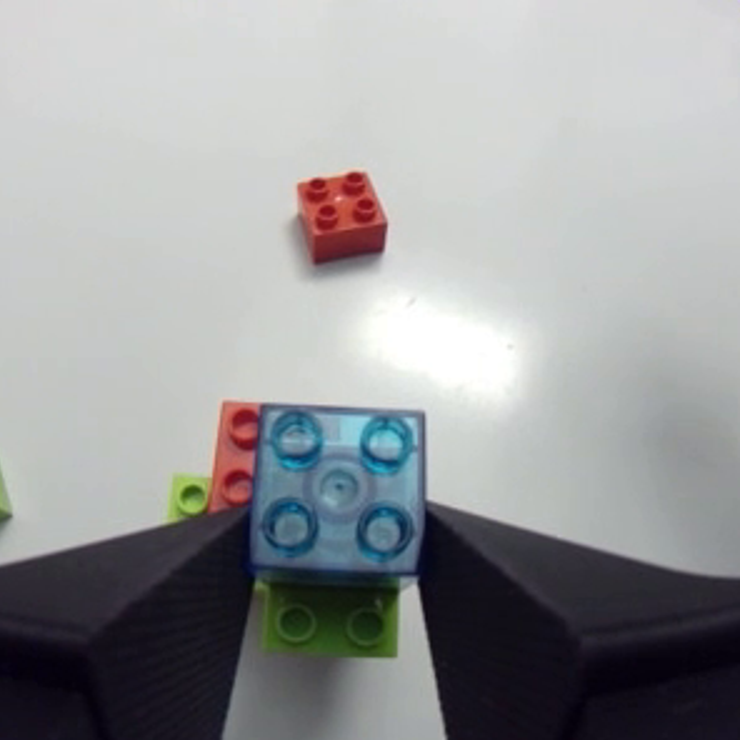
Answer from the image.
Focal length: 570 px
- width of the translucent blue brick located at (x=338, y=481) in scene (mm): 30
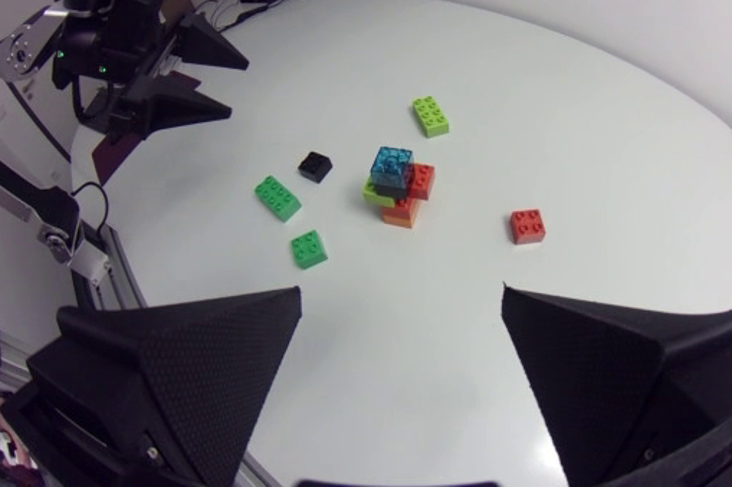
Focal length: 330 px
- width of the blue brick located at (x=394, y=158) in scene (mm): 31
